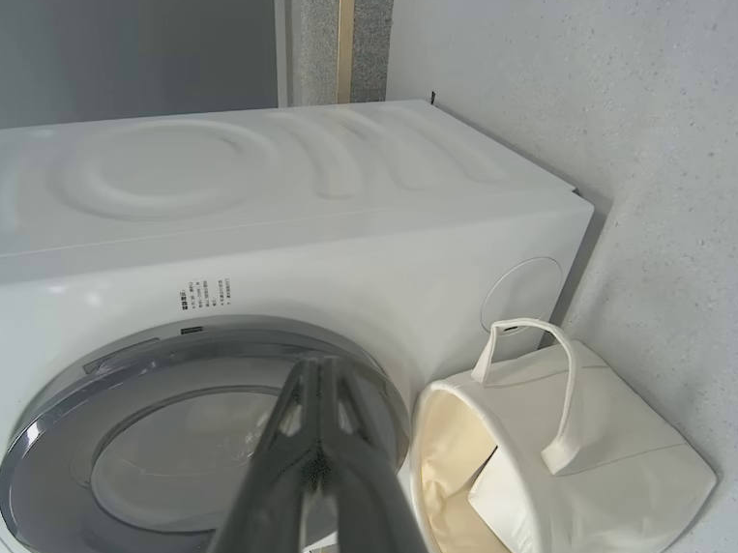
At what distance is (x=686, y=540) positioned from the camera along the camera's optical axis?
0.552 meters

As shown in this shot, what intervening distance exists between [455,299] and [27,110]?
111.0 centimetres

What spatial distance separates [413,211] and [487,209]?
3.38 inches

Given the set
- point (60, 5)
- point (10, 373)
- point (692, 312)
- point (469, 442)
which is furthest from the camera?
point (60, 5)

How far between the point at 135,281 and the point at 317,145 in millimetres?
364

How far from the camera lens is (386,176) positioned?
1.984 ft

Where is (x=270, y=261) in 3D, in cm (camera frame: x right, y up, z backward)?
(-9.3, 1.4, -44.1)

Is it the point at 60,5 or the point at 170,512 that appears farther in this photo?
the point at 60,5

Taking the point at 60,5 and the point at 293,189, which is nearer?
the point at 293,189

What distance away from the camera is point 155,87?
1137 mm

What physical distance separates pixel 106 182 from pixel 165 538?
0.472 metres

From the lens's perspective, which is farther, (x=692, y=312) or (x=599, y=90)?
(x=599, y=90)

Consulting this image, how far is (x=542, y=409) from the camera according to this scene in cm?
51.4

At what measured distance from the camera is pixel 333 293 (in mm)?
465

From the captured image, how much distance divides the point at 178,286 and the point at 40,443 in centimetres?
20.6

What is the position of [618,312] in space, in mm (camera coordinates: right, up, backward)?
(313, -47, -627)

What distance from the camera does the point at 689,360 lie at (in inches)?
21.33

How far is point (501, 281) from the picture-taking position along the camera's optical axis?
1.729 feet

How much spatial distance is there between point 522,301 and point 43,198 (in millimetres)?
554

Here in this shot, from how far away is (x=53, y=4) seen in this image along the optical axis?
3.216 feet

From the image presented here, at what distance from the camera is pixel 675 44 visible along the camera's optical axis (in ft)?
1.773

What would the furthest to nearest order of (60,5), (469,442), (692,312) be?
(60,5), (469,442), (692,312)

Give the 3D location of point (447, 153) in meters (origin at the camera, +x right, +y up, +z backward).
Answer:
(0.107, 0.171, -0.684)
